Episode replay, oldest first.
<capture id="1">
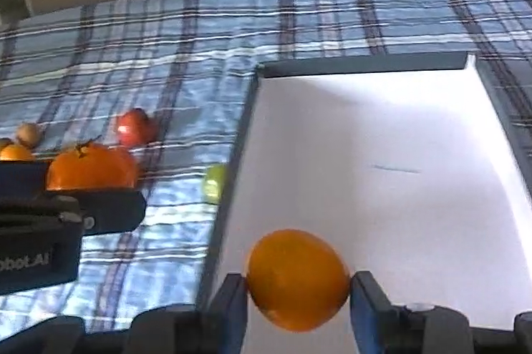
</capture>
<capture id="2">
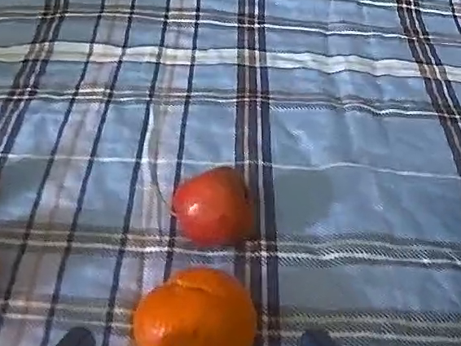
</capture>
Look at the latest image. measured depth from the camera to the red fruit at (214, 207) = 22.6 cm
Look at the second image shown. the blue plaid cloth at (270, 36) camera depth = 35.7 cm
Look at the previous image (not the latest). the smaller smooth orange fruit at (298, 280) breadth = 2.6 cm
